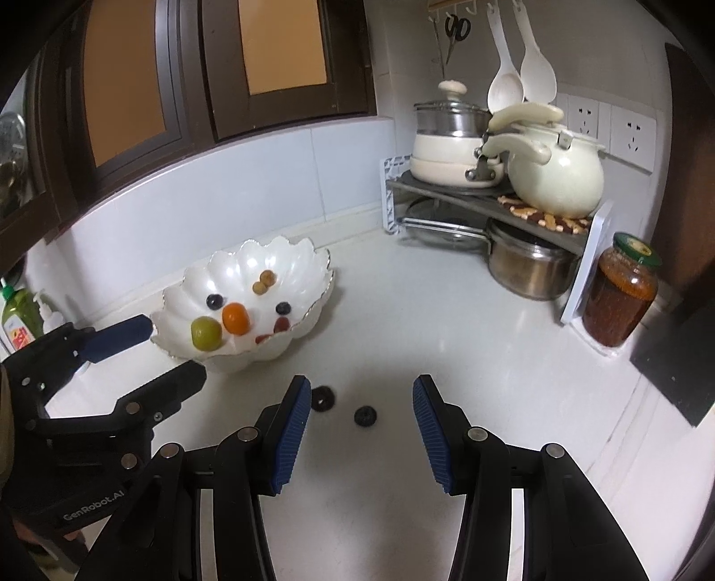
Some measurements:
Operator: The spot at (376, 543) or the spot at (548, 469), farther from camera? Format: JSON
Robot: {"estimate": "spot at (376, 543)"}
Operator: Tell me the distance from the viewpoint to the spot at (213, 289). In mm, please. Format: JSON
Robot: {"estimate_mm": 435}
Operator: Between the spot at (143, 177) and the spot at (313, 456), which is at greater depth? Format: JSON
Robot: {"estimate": "spot at (143, 177)"}
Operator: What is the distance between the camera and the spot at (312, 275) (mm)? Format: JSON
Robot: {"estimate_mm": 404}
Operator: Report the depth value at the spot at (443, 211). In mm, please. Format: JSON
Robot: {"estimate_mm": 583}
